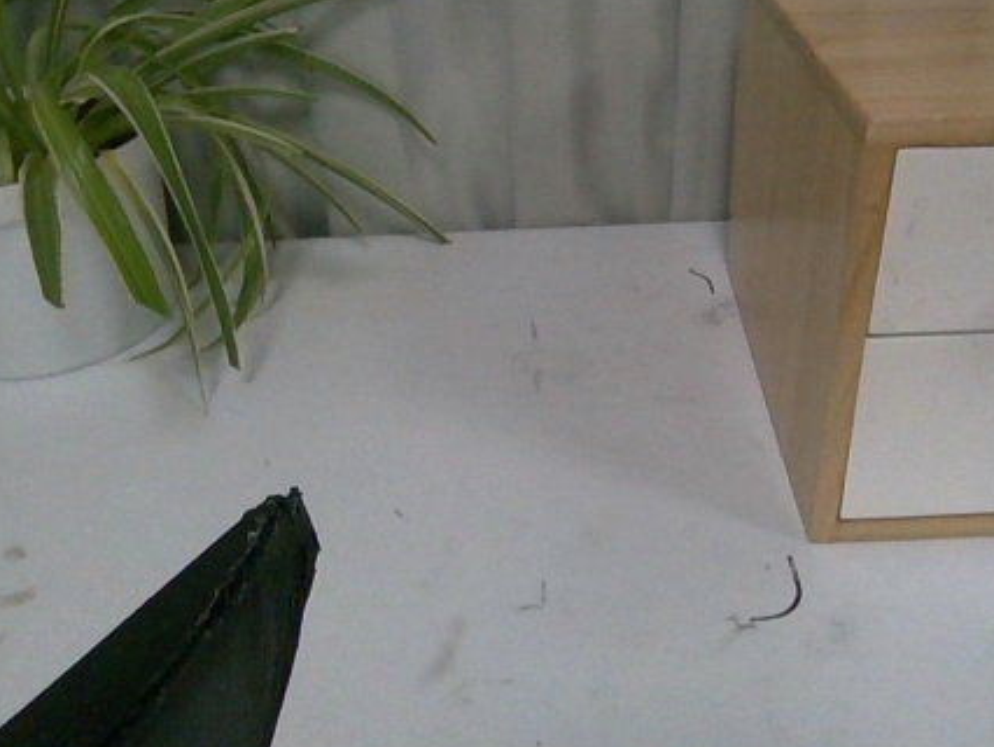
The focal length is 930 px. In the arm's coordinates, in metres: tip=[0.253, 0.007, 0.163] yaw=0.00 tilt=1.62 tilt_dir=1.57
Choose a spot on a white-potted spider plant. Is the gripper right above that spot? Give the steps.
White-potted spider plant: pixel (26, 211)
Spot straight below the gripper: below the picture
Gap right in the picture ≈ -0.247 m
Gap up in the picture ≈ 0.297 m
Picture right, in the arm's axes = (cos(yaw), sin(yaw)) = (cos(0.00), sin(0.00)) = (1.000, 0.000)
Picture up, in the arm's axes = (-sin(yaw), cos(yaw)) = (0.000, 1.000)
Move = gap right · picture right + gap up · picture up = -0.247 · (1.000, 0.000) + 0.297 · (0.000, 1.000) = (-0.247, 0.297) m
New position = tip + move = (0.253, 0.007) + (-0.247, 0.297) = (0.006, 0.304) m
Distance to move = √((-0.247)² + 0.297²) = 0.386 m
Lined up (within 0.02 m)? 0.386 ≥ 0.02, so no
